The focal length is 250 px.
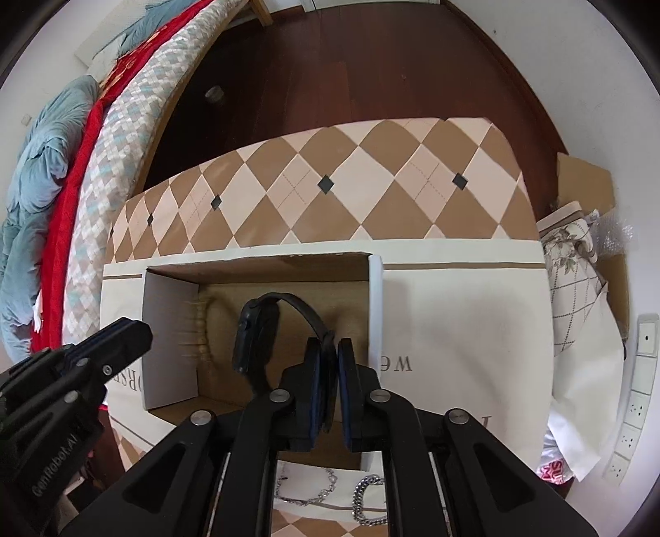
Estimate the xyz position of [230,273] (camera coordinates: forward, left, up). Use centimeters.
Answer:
(17.7, 7.1, 0.5)

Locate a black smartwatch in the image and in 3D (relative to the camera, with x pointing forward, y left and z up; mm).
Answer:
(258,335), at (114, 33, -25)

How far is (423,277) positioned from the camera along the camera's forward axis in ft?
0.614

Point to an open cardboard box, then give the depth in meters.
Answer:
(169, 331), 0.187 meters

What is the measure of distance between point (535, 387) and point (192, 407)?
30.0 centimetres

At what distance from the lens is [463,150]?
7.58 inches

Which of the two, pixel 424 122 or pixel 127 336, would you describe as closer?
pixel 127 336

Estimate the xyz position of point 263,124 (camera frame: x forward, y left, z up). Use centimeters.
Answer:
(81.8, 24.6, 59.8)

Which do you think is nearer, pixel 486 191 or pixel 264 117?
pixel 486 191

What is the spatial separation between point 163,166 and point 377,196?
1.192 metres

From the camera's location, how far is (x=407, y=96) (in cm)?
70.6

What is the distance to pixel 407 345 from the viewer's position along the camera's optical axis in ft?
0.598

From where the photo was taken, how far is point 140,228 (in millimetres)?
275

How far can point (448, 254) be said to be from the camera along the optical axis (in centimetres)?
18.5

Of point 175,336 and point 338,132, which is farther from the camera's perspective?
point 338,132

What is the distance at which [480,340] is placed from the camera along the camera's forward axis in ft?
0.555

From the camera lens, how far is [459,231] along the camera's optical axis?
0.185m

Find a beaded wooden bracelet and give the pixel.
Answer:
[201,331]

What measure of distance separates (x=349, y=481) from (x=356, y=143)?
1.013 feet

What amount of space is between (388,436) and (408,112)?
0.919 meters
